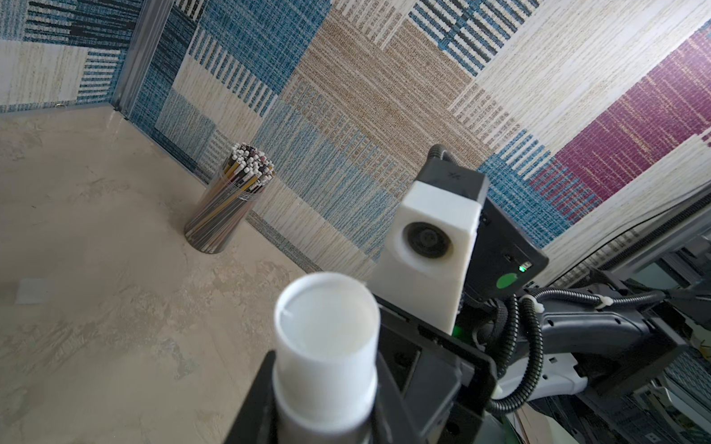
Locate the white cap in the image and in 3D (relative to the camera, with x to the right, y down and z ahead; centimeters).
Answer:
(326, 327), at (-0.7, 2.0, 6.5)

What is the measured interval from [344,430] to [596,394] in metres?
0.432

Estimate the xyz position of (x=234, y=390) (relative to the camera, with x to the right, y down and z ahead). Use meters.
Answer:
(-0.171, 0.218, 0.423)

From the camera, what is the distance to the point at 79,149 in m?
0.472

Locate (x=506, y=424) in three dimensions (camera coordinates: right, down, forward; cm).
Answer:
(35.8, 45.7, 81.7)

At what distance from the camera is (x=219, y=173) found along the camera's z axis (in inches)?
18.69

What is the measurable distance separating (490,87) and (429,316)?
1.676ft

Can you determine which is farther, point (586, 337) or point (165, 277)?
point (165, 277)

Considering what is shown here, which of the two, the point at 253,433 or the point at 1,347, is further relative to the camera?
the point at 1,347

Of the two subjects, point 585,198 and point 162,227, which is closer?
point 162,227

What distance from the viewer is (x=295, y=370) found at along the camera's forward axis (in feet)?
0.206

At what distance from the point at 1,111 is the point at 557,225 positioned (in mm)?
1027

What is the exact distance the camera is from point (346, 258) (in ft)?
2.431

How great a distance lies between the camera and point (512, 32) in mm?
514

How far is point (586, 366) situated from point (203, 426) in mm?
443

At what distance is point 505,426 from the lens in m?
0.821

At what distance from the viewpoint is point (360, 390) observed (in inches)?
2.73

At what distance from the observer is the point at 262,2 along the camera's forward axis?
1.758 ft
